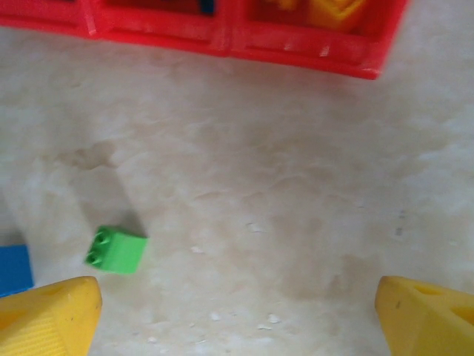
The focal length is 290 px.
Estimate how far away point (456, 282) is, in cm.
21.9
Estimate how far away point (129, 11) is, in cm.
23.7
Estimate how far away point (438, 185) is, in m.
0.23
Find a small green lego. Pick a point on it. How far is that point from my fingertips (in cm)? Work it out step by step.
Where the fingertips would meet: at (239, 291), depth ≈ 9.3 cm
Small green lego: at (118, 249), depth ≈ 22.8 cm
Forward = object depth − fingertip depth = 22.8 − 9.3 = 13.5 cm
Right of the fingertips ≈ -9.4 cm
Down from the fingertips ≈ 1.8 cm
Distance = √(forward² + right² + down²) = √(13.5² + (-9.4)² + 1.8²) = 16.5 cm
